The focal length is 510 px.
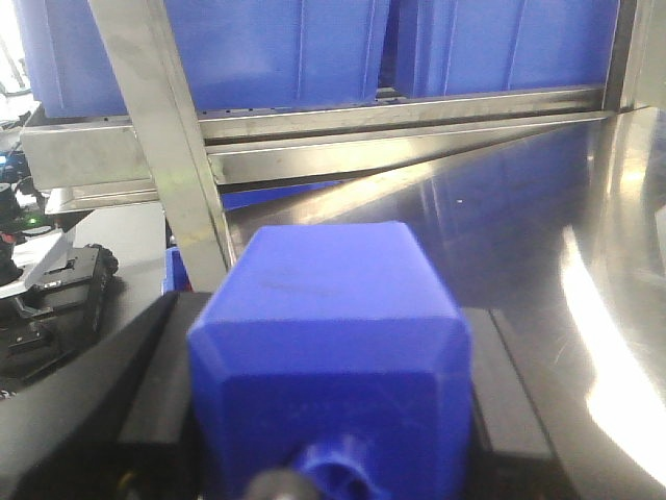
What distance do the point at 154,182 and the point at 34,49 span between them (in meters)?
0.189

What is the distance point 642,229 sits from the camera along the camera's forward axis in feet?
1.556

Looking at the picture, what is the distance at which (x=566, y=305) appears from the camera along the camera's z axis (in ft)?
1.320

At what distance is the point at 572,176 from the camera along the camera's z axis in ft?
1.901

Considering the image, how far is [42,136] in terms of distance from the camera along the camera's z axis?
55.7cm

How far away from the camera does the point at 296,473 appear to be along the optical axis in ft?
0.220

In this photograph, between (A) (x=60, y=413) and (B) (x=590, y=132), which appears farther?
(B) (x=590, y=132)

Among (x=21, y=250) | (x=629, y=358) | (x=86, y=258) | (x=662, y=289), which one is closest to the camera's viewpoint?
(x=629, y=358)

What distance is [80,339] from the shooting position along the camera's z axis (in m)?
1.414

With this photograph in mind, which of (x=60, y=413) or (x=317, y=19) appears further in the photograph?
(x=317, y=19)

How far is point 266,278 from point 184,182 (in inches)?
19.64

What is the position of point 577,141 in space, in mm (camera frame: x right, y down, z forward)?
(326, -110, 659)

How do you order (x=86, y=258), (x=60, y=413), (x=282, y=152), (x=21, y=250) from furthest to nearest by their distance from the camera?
1. (x=86, y=258)
2. (x=21, y=250)
3. (x=282, y=152)
4. (x=60, y=413)

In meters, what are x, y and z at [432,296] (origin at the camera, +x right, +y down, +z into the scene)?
(0.017, 0.010, 0.079)

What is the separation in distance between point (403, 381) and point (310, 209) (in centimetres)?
52.0

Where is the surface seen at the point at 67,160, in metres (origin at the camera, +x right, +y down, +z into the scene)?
(-0.276, -0.074, 0.575)

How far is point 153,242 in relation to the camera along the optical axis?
6.637ft

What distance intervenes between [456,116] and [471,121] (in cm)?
2.6

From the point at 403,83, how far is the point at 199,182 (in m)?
0.344

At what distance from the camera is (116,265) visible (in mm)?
1824

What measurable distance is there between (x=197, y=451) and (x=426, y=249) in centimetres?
42.6

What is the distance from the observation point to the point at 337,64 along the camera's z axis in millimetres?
690

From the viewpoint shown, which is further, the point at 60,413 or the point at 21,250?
the point at 21,250
